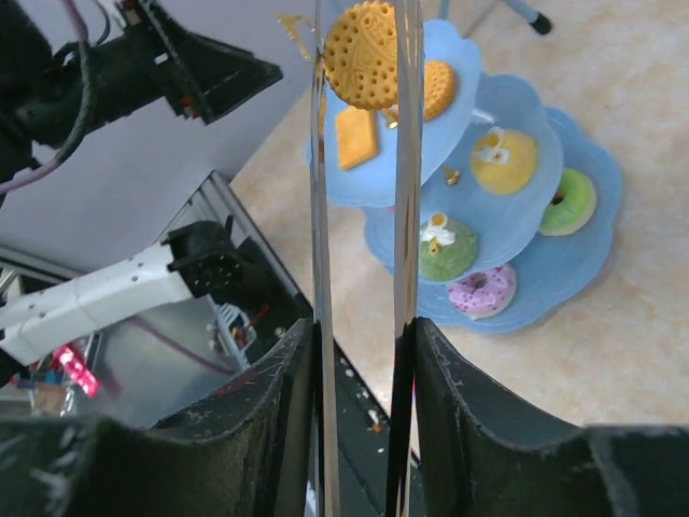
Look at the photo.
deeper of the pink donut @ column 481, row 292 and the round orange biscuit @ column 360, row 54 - the pink donut
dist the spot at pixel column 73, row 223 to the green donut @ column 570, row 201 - 765 mm
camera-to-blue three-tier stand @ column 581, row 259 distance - 420 mm
